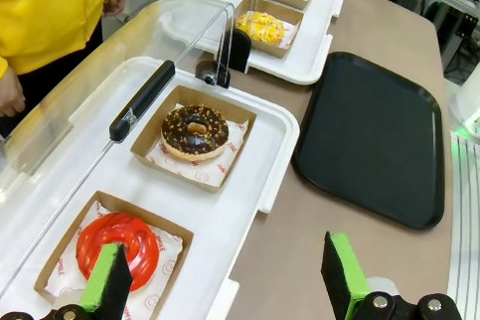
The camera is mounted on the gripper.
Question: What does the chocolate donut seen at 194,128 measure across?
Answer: 3.6 inches

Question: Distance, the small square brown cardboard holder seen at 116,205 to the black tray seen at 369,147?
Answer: 15.7 inches

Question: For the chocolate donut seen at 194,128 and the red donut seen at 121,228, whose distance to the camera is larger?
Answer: the chocolate donut

